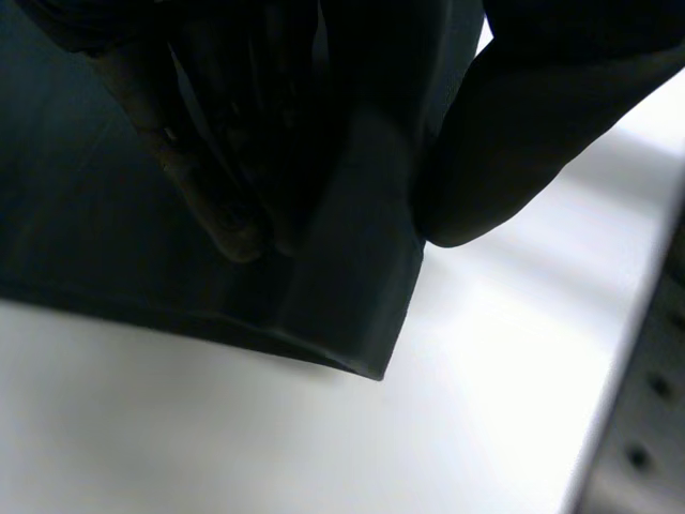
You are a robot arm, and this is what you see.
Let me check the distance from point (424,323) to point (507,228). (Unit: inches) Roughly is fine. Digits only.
4
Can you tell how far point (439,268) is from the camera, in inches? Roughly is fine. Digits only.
11
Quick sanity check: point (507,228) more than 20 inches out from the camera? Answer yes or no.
no
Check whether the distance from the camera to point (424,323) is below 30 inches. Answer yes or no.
yes
